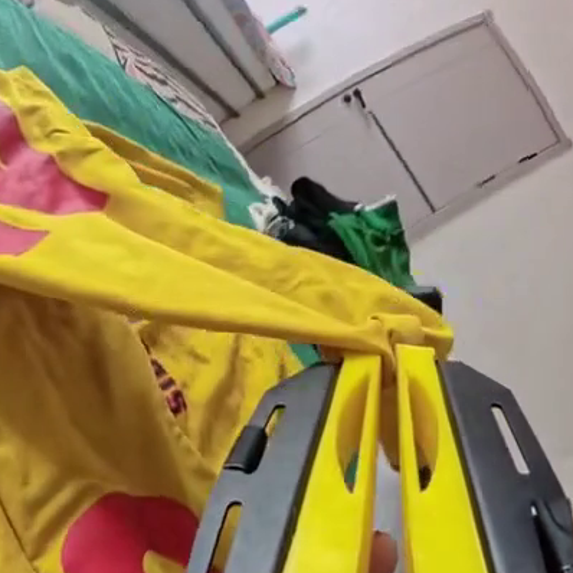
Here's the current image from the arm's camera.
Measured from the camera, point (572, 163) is 2.03 m away.
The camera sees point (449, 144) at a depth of 2.15 m.
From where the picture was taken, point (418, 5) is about 2.14 m away.
